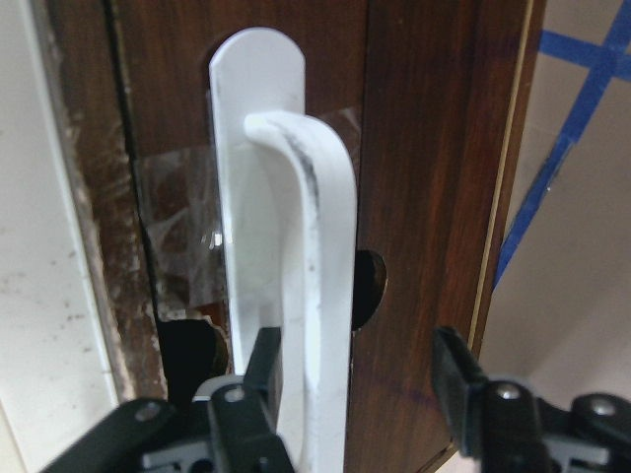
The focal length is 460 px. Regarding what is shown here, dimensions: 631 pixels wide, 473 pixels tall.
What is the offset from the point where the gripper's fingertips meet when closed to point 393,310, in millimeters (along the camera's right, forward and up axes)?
(21, 51, 4)

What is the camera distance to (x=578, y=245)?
22.5cm

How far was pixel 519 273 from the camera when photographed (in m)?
0.252

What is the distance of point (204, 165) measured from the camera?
124 mm

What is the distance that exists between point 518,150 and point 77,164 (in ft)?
0.662

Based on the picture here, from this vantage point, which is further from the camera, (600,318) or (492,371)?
(492,371)

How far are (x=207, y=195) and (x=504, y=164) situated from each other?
0.161 metres

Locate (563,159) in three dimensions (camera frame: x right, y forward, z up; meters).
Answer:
(0.114, 0.219, 0.036)

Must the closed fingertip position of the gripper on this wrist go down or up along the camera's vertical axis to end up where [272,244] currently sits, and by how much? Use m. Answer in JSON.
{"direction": "up", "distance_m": 0.036}

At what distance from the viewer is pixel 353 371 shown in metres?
0.206

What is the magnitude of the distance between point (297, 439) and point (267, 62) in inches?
5.12

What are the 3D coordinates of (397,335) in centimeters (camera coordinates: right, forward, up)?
(3.6, 22.0, -4.8)

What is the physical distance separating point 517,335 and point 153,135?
9.05 inches

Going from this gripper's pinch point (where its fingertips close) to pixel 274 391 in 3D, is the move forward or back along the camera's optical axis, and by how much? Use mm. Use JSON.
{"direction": "back", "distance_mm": 32}

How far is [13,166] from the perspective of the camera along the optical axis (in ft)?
0.332

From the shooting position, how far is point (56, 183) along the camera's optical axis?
0.108 meters

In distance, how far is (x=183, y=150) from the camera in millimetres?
119

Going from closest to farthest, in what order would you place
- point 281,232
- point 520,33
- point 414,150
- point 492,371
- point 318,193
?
point 318,193 < point 281,232 < point 414,150 < point 520,33 < point 492,371

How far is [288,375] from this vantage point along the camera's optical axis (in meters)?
0.158

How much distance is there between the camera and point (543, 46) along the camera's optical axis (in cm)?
21.1

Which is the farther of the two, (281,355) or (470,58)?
(470,58)

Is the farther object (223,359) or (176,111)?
(223,359)

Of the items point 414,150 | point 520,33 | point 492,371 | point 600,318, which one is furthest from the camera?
point 492,371

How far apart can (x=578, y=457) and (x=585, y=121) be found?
6.36 inches

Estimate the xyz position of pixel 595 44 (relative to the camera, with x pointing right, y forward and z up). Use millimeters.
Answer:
(116, 197, 82)

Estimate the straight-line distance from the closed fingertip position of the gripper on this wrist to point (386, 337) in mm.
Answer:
58

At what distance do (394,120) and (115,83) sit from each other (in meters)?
0.098
